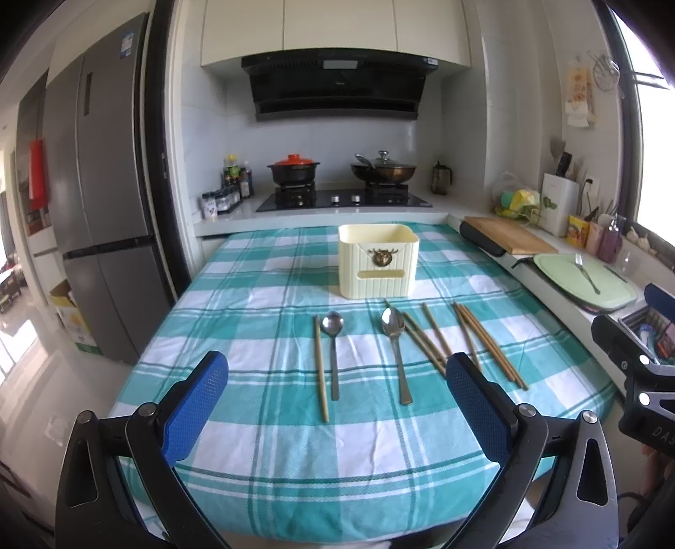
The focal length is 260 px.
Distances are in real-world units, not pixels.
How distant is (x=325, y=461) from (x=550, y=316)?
21.59 inches

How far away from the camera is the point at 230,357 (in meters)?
0.396

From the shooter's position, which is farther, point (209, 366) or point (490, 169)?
point (490, 169)

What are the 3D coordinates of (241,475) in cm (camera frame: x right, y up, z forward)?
(-10.5, -22.1, 21.9)

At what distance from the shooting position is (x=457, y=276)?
0.620m

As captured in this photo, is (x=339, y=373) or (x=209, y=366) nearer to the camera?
(x=209, y=366)

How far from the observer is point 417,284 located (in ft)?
1.941

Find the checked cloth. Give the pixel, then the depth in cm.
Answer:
[261,448], 25.6 cm

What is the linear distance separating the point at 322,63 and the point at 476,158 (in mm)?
848

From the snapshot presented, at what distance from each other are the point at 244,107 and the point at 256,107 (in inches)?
5.90

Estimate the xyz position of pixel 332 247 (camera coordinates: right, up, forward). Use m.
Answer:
(-0.008, 0.098, 0.794)

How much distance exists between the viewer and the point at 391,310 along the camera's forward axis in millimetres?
469

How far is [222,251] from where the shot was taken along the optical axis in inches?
31.85

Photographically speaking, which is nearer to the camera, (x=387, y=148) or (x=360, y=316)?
(x=360, y=316)

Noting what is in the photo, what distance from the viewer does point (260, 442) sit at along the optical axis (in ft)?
0.863

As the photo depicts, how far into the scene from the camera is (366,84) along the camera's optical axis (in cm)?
103.8

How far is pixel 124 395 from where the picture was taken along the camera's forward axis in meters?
0.290

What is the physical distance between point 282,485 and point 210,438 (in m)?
0.112
